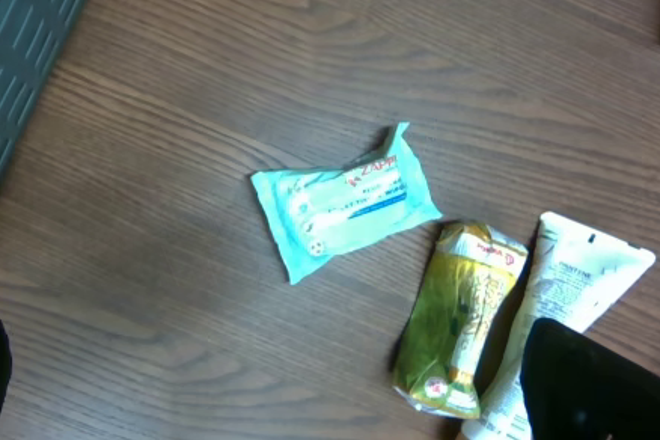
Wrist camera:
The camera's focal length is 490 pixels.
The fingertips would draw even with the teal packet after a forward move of 231 mm.
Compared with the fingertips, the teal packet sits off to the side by 54 mm right.
